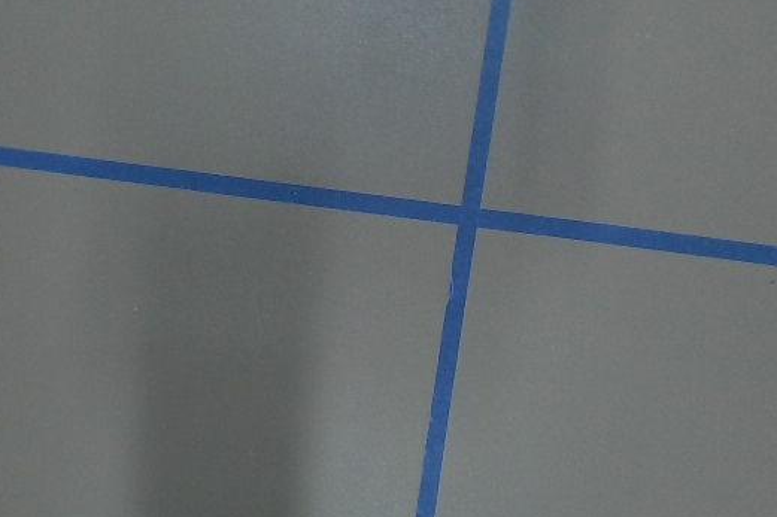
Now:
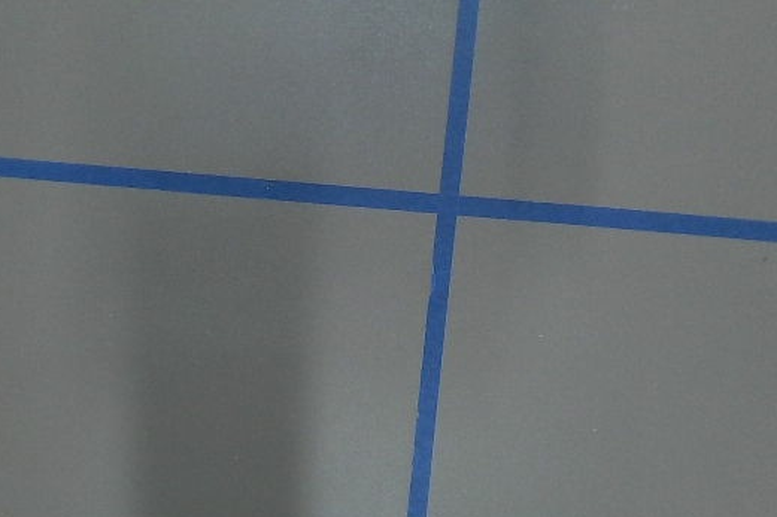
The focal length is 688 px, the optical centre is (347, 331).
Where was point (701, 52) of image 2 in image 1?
[717, 82]
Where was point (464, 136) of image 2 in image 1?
[487, 151]
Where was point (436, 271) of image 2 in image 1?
[454, 281]
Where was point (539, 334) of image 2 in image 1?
[550, 345]
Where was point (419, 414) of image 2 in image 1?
[432, 419]
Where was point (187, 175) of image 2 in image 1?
[217, 176]
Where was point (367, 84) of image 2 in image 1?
[396, 97]
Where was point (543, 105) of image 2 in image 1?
[564, 125]
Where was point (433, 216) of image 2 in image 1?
[454, 227]
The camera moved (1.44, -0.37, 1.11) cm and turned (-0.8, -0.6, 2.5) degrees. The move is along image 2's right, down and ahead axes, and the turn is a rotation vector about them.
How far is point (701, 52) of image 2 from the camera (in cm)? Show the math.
Same point in image 1: (717, 82)
Lens distortion: small
Corrected for the turn = (717, 82) rotated by (0.8, 0.6, -2.5) degrees = (717, 53)
Shift in x = 717 - 701 = 16 px
Pixels from centre = 717 - 347 = 370 px
Depth = (focal length * move right - pixels from centre * move ahead) / shift = (688 * 1.44 - 370 * 1.11) / 16 = (990.72 - 410.7) / 16 = 580.02 / 16 = 36.3 cm
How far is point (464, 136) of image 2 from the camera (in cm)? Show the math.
Same point in image 1: (487, 151)
Lens distortion: small
Corrected for the turn = (487, 151) rotated by (0.8, 0.6, -2.5) degrees = (487, 134)
Shift in x = 487 - 464 = 23 px
Pixels from centre = 487 - 347 = 140 px
Depth = (focal length * move right - pixels from centre * move ahead) / shift = (688 * 1.44 - 140 * 1.11) / 23 = (990.72 - 155.4) / 23 = 835.32 / 23 = 36.3 cm
